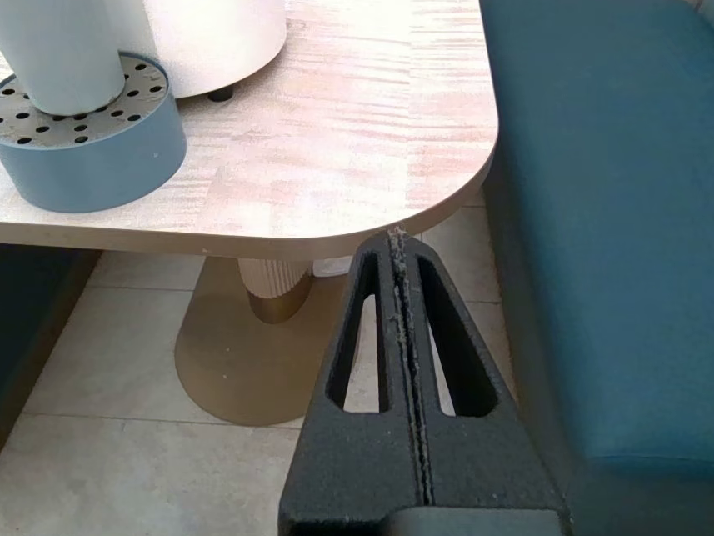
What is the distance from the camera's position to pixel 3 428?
93.6 cm

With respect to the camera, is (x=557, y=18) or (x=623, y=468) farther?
(x=557, y=18)

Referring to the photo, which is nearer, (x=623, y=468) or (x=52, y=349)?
(x=623, y=468)

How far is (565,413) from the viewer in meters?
0.609

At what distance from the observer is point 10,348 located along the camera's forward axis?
0.941 m

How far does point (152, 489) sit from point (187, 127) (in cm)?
73.0

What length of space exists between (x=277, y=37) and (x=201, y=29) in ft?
0.236

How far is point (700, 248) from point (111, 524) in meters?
0.967

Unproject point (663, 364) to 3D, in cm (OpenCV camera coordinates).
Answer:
(33.2, 10.5, 59.2)

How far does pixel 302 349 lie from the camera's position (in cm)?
107.4

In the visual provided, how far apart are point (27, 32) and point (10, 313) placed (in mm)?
799

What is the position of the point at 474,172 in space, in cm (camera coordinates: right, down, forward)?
(7.3, -5.9, 34.0)

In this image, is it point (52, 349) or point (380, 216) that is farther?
point (52, 349)

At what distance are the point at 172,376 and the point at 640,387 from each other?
0.812 m

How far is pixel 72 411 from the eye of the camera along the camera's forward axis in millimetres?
998

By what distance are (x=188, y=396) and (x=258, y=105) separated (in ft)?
2.462

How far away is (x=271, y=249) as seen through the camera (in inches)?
12.63

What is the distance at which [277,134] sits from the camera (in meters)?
0.376

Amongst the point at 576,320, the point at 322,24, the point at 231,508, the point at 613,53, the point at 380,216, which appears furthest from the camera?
the point at 613,53

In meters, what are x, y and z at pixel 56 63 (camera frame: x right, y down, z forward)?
(-0.174, -0.118, 0.309)

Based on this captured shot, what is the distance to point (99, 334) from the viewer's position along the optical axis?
1.110 metres

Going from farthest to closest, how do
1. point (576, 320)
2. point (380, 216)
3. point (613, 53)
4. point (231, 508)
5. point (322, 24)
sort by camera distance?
1. point (613, 53)
2. point (231, 508)
3. point (576, 320)
4. point (322, 24)
5. point (380, 216)

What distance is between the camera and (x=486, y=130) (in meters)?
0.365
